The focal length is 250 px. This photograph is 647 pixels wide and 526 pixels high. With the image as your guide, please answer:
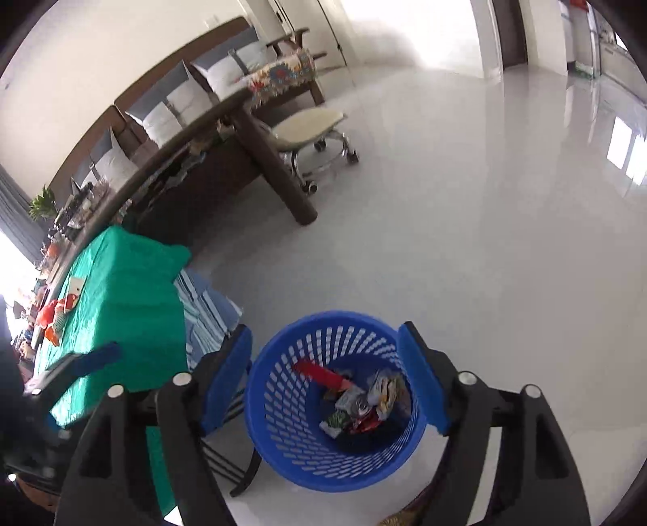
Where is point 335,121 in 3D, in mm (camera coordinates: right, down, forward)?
(46, -509, 759)

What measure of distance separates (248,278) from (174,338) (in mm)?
552

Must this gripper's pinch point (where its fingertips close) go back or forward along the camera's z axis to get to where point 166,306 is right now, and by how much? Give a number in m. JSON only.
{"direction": "forward", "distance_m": 0.140}

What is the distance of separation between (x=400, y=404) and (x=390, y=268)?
0.351 metres

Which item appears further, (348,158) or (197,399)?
(348,158)

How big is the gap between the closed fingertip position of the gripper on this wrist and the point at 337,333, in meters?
0.275

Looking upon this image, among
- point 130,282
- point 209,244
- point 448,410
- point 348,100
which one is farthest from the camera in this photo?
point 348,100

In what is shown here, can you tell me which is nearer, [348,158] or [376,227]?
[376,227]

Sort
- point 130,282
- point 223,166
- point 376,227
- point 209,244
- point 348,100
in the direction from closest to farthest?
point 130,282 → point 376,227 → point 223,166 → point 209,244 → point 348,100

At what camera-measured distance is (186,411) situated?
6.2cm

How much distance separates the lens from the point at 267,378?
35.8 centimetres

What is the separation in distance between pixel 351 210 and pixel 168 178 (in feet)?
2.586

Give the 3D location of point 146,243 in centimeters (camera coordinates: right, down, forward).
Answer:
(-33.2, -4.6, 38.3)

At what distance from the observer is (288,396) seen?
401 millimetres

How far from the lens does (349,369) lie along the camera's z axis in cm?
49.8

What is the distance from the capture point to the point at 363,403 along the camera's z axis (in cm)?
41.8

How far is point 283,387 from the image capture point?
39.3 centimetres

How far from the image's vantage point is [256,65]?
1.354m

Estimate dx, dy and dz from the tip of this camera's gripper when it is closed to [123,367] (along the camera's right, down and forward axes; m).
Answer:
(-0.225, 0.075, 0.067)

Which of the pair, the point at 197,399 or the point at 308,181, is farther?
the point at 308,181

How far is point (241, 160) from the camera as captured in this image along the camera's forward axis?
86.8 centimetres

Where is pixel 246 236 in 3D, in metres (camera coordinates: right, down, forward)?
(-0.293, -0.122, 0.919)

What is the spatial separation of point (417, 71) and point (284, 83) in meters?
1.120

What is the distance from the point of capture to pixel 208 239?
1.007 meters

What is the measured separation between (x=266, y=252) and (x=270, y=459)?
0.665 m

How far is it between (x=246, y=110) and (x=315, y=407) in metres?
0.717

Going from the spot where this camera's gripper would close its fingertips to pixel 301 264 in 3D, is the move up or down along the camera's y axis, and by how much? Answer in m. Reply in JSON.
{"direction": "up", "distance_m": 0.049}
